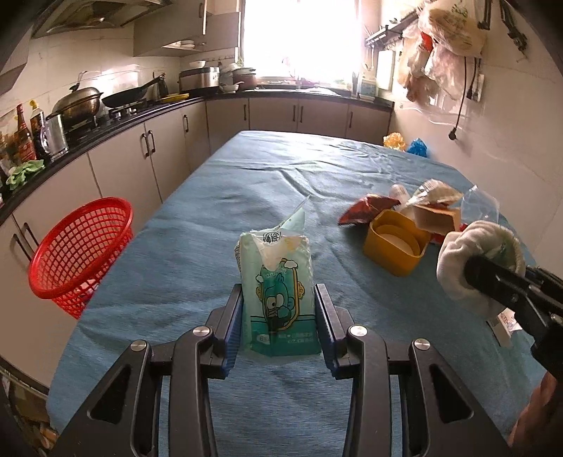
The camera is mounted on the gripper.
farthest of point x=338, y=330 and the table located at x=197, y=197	table located at x=197, y=197
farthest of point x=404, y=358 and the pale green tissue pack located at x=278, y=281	pale green tissue pack located at x=278, y=281
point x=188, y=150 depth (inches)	52.4
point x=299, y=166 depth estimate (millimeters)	377
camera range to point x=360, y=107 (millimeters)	1319
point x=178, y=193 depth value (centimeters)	29.0
